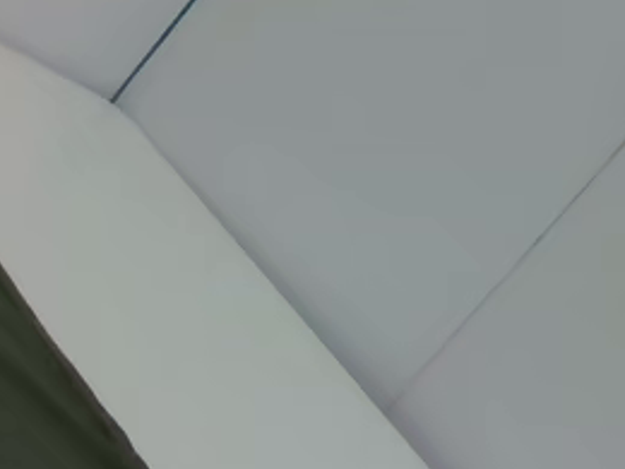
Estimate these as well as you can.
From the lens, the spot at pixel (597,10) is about 1011 mm away.
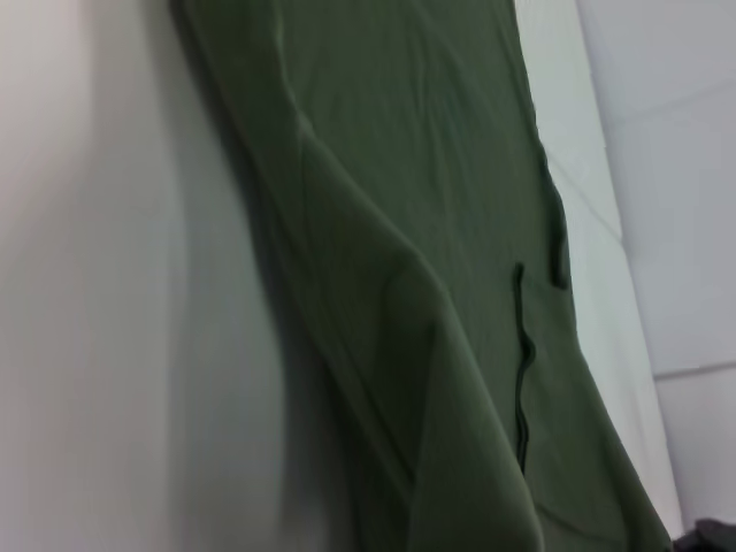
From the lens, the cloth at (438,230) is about 414 mm away.
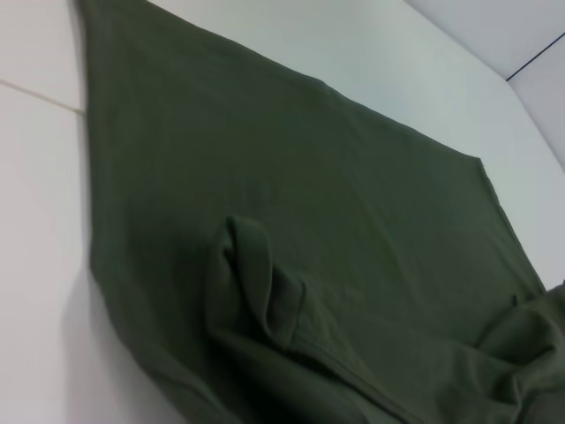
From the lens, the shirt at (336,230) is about 393 mm away.
